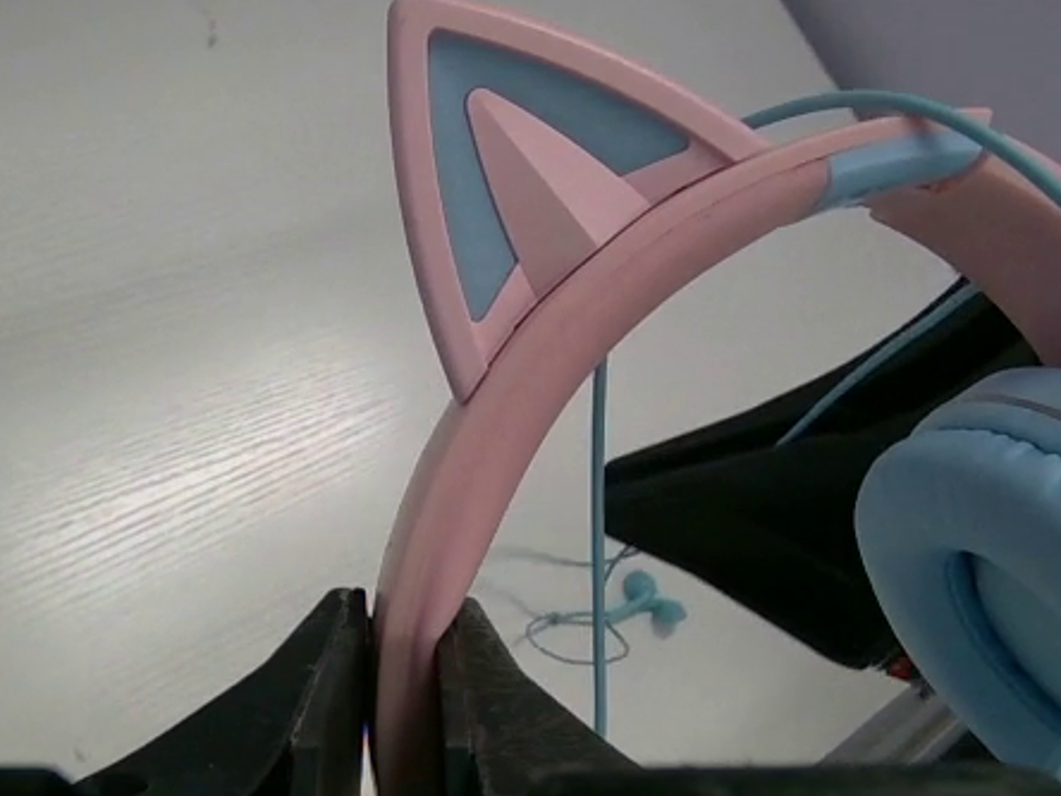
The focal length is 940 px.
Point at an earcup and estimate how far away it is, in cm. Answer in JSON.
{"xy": [1033, 589], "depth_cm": 12.8}
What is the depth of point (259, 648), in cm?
41.8
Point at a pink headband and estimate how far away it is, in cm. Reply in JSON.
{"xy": [428, 550], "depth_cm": 12.2}
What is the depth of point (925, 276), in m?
0.670
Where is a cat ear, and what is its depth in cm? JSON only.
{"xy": [503, 185], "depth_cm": 12.0}
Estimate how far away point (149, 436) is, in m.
0.428
